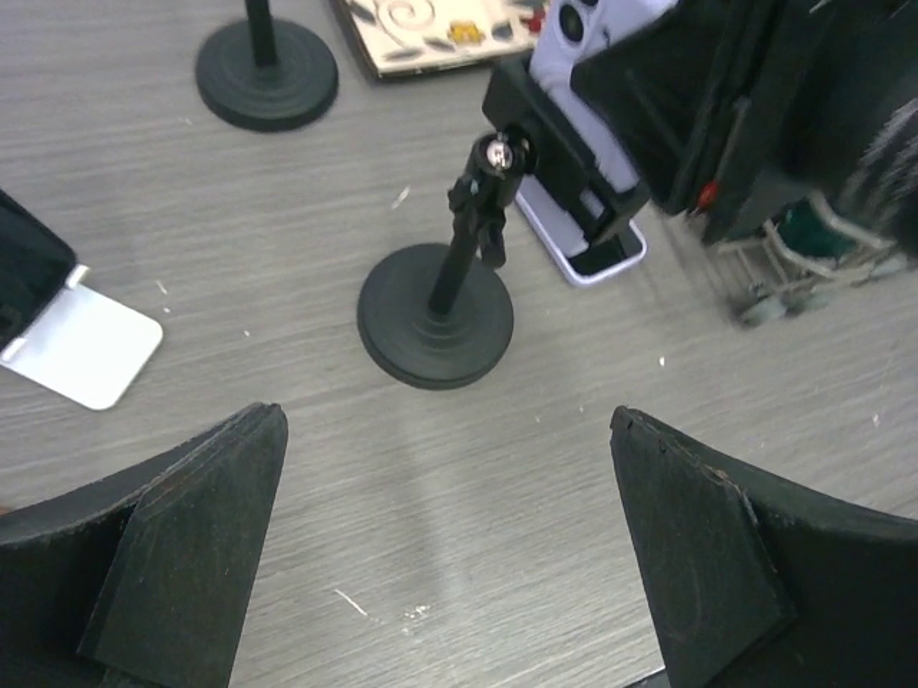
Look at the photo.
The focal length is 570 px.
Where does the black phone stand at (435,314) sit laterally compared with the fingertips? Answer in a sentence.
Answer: The side offset from the fingertips to the black phone stand at (435,314) works out to 1.2 cm left.
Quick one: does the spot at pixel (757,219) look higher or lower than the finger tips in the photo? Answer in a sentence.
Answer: The spot at pixel (757,219) is higher in the photo.
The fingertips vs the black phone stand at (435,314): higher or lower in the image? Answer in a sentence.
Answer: The fingertips are lower in the image.
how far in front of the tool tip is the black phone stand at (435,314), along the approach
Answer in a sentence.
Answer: In the pointing direction, the distance still to close between the jaws and the black phone stand at (435,314) is 18.8 cm.
